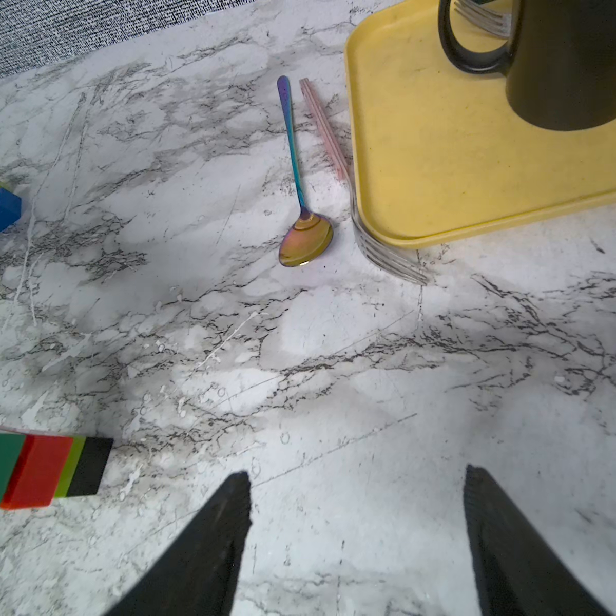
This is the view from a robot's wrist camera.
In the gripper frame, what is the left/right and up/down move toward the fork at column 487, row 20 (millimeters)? The gripper should go 99 mm right and 148 mm up.
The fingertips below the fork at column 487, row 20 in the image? Yes.
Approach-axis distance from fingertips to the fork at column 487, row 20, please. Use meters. About 0.261 m along the axis.
